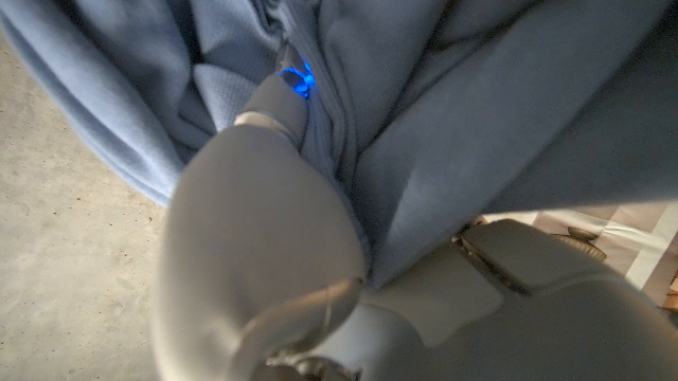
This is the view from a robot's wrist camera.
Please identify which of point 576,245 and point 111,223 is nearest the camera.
Of point 576,245 and point 111,223, the camera is closer to point 576,245.
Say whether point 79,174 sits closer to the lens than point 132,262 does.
Yes.
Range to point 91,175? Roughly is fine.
From where the picture was taken, point 91,175 is about 639 mm away.
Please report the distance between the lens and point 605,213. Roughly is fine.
The range from the camera to point 605,213 is 368 mm.
